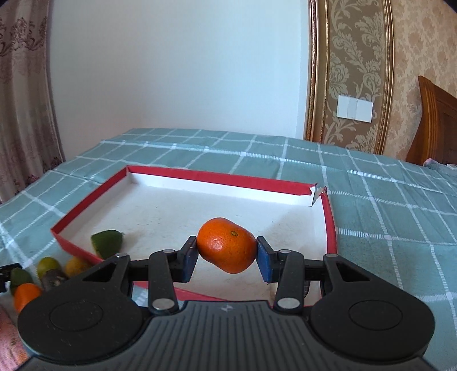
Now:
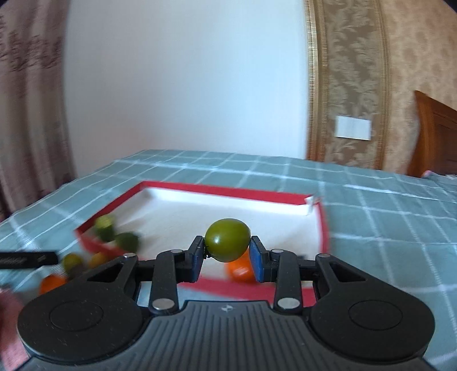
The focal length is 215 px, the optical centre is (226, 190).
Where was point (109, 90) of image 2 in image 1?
[97, 68]
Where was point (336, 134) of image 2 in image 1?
[336, 114]
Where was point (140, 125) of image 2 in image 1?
[129, 103]
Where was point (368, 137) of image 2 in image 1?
[370, 120]
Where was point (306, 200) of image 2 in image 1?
[310, 190]
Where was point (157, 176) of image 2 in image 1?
[145, 158]
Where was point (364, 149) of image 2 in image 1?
[365, 132]
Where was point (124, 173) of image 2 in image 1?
[111, 156]
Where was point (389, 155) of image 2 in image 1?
[390, 139]
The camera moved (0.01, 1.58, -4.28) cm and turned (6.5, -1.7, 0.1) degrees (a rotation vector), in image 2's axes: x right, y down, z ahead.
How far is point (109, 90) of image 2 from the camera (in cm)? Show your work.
In image 1: (97, 68)
Lens distortion: too large to triangulate
Estimated depth ≈ 84.8 cm
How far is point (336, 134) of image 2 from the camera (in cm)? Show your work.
In image 1: (336, 114)
Lens distortion: too large to triangulate
Estimated depth ≈ 78.5 cm
